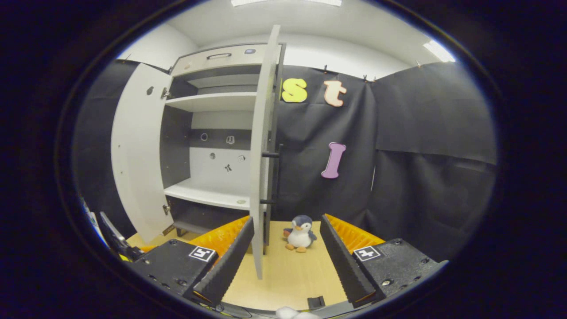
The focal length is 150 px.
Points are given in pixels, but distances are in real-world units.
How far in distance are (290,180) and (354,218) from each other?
0.69 meters

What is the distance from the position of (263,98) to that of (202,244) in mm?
218

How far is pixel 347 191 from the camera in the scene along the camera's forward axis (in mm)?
993

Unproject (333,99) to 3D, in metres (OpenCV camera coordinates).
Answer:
(0.366, -0.525, 0.905)

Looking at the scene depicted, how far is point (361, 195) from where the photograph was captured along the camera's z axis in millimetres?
981

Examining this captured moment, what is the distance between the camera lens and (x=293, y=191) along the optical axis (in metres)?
1.01

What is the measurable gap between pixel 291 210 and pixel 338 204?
0.37 metres

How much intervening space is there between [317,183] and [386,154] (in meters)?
0.58

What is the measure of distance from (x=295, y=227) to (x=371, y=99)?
1.16 m

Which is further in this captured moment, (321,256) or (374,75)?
(374,75)

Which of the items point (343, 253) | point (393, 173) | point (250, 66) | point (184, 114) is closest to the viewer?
point (343, 253)

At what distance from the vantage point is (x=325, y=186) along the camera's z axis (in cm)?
100.3

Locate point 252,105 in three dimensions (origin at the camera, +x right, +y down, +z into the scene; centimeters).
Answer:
(-13.3, -27.1, 54.1)

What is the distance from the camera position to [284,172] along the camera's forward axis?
990 mm

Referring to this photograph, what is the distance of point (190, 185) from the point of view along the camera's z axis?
60.1 cm

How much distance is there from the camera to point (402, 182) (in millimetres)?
686

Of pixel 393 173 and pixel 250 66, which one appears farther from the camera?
pixel 393 173

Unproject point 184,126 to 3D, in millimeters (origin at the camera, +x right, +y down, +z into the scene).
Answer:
(-523, -217, 583)

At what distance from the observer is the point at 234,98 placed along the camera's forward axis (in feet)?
1.45

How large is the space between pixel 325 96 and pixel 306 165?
59.7cm

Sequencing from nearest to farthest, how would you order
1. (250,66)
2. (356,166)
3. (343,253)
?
(343,253), (250,66), (356,166)

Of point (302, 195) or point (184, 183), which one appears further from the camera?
point (302, 195)

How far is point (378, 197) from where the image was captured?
89.3cm
